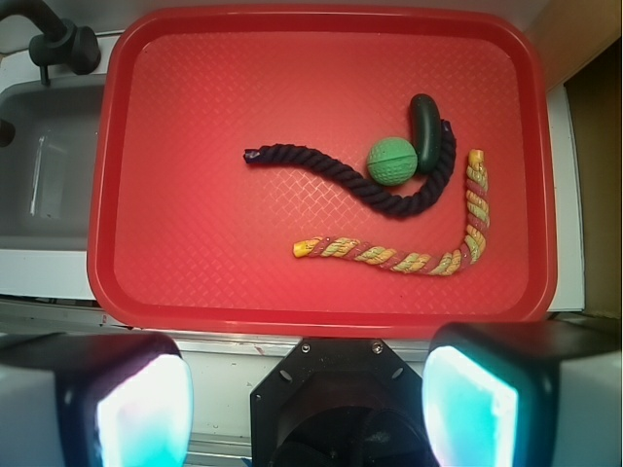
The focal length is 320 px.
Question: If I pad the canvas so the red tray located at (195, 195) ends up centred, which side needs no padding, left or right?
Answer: right

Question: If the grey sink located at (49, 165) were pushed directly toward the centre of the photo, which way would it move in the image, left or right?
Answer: right

